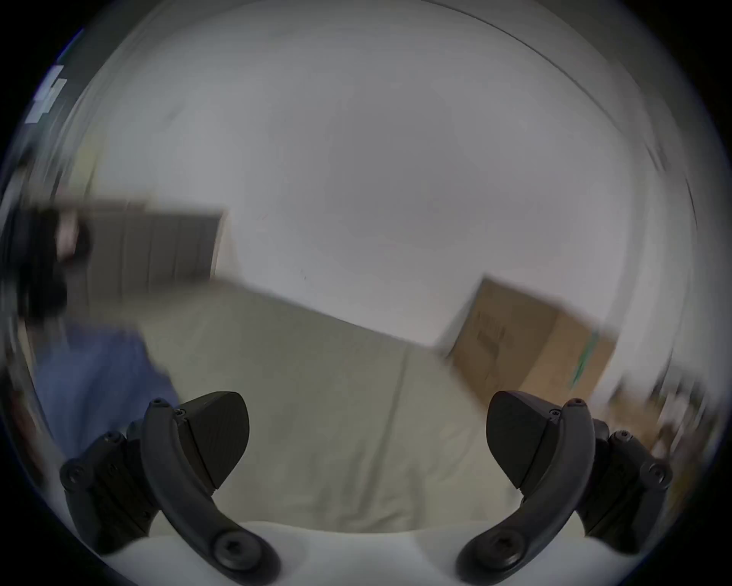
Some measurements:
- The surface at (462,298) to the surface at (295,365), how far in cm? Roughly is fine.
- 91 cm
- Which sits in front relative to the camera, the surface at (272,243) or the surface at (295,365)?
- The surface at (295,365)
- Find how much deeper the surface at (469,303) is than the surface at (251,416) in this image. (in cm) Roughly is fine.
- 70 cm
- Estimate the distance between the camera and the surface at (462,298). (in cm) Roughly is fine.
- 112 cm
- Range to the surface at (337,428) in cm? Roughly is fine.
- 46 cm
- please estimate depth for the surface at (334,163)
(in cm) Roughly is fine.
- 97 cm
